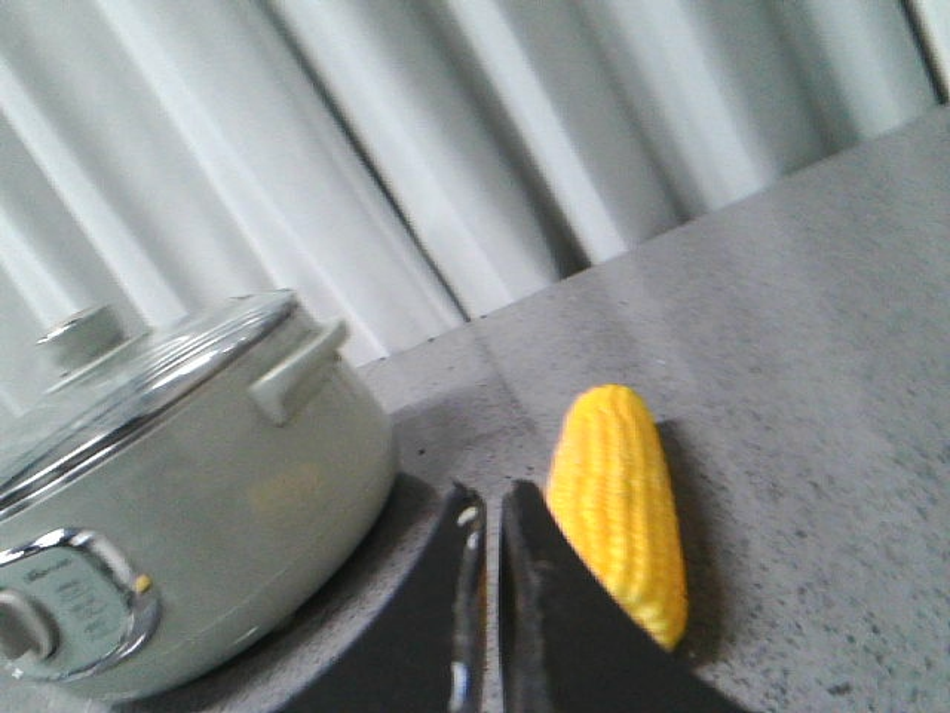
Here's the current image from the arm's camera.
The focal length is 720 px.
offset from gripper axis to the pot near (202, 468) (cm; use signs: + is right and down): -13.3, 11.3
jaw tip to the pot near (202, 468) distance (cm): 27.7
